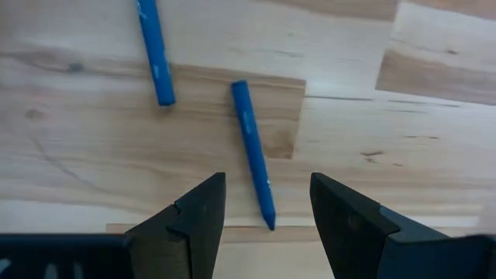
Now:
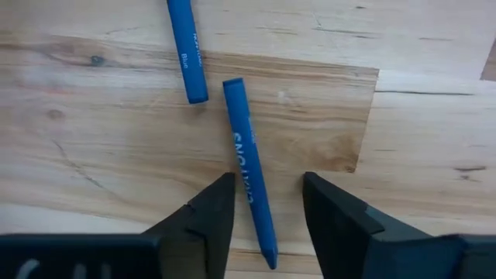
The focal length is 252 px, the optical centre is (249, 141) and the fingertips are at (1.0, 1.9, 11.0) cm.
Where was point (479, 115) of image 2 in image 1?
[375, 114]
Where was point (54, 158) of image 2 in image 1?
[32, 153]
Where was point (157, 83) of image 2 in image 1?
[130, 88]
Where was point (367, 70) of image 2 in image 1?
[298, 80]
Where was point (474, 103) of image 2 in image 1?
[372, 106]
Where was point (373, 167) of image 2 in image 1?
[305, 154]
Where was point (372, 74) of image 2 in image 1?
[301, 84]
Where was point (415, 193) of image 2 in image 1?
[336, 172]
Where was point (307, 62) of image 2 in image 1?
[253, 74]
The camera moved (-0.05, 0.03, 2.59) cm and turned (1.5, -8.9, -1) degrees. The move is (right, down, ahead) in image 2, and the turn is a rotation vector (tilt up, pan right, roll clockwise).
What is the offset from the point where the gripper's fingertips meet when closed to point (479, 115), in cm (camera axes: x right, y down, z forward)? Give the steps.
Match in image 1: (375, 114)
Lens distortion: small
Corrected for the turn = (375, 114) rotated by (-1.5, 8.9, 1) degrees = (429, 121)
Parallax in x = 429 - 479 = -50 px
Pixels from centre = 429 - 249 = 180 px
Depth = (focal length · move right - pixels from centre · move ahead) / parallax = (252 · (-0.05) - 180 · 2.59) / (-50) = (-12.6 - 466.2) / (-50) = -478.8 / (-50) = 9.6 cm
Right of the camera ≈ 8.9 cm
Down from the camera ≈ -1.0 cm
From the fingertips = (right, down, depth) - fingertips = (8.9, -1.0, 9.6) - (1.0, 1.9, 11.0) = (7.9, -2.9, -1.4) cm
Is that point where the fingertips would close? no
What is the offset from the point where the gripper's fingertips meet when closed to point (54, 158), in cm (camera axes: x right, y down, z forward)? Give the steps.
Match in image 1: (32, 153)
Lens distortion: small
Corrected for the turn = (32, 153) rotated by (-1.5, 8.9, 1) degrees = (92, 155)
Parallax in x = 92 - 54 = 38 px
Pixels from centre = 92 - 249 = -157 px
Depth = (focal length · move right - pixels from centre · move ahead) / parallax = (252 · (-0.05) - (-157) · 2.59) / 38 = (-12.6 - (-406.63)) / 38 = 394.03 / 38 = 10.4 cm
Right of the camera ≈ -8.2 cm
Down from the camera ≈ 0.7 cm
From the fingertips = (right, down, depth) - fingertips = (-8.2, 0.7, 10.4) - (1.0, 1.9, 11.0) = (-9.2, -1.2, -0.6) cm
Is that point where the fingertips would close? no
